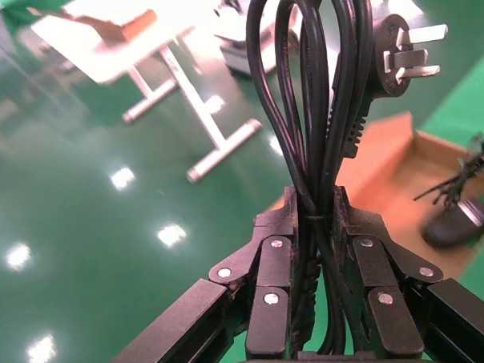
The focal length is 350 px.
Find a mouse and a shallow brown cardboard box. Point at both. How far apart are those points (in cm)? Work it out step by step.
Mouse: pixel (457, 224), depth ≈ 47.3 cm
Shallow brown cardboard box: pixel (405, 160), depth ≈ 58.7 cm
Offset across the image ≈ 10.5 cm
Depth offset = 58.7 − 47.3 = 11.4 cm
Straight-line distance = √(offset across the image² + depth offset²) = √(10.5² + 11.4²) = 15.5 cm
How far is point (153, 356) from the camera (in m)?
0.08
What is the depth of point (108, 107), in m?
2.41
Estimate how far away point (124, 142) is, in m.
2.11
